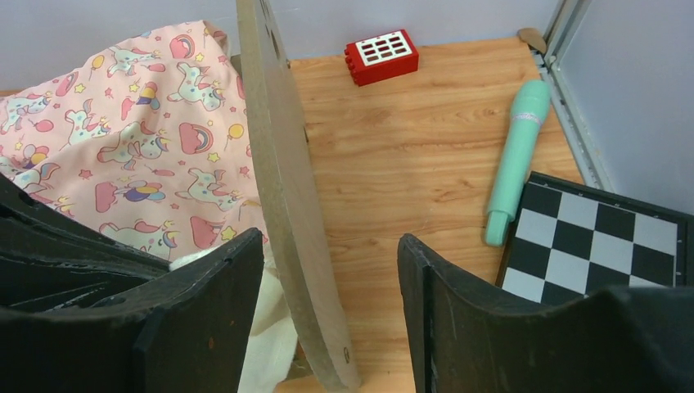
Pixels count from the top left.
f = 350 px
[request] Going by the photo, to move the red block @ <381, 56> to where the teal stick-shaped toy is, would you go right or left?
[reply] right
[request] The red block @ <381, 56> stays put; to reach it, must the black-and-white checkerboard @ <597, 237> move farther from the camera or closer to it?
[reply] farther
[request] Which is it in the photo: is the black-and-white checkerboard @ <597, 237> to the left or to the right of the red block @ <381, 56>?
[reply] right
[request] To put the teal stick-shaped toy at the red block @ <381, 56>, which way in the frame must it move? Answer with up or down.
[reply] up
